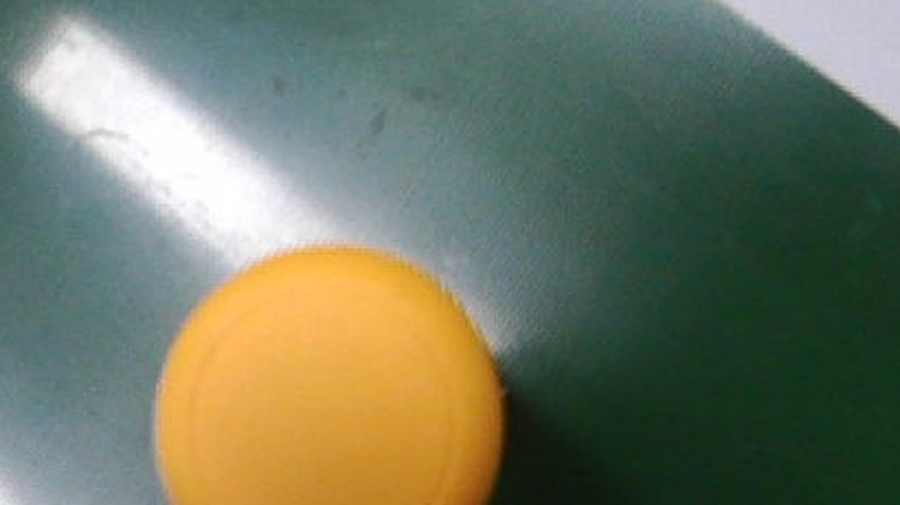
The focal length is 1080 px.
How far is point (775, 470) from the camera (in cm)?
18.0
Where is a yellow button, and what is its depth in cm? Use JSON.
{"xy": [328, 427], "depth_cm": 11.3}
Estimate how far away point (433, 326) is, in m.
0.115
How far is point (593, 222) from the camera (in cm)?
18.5
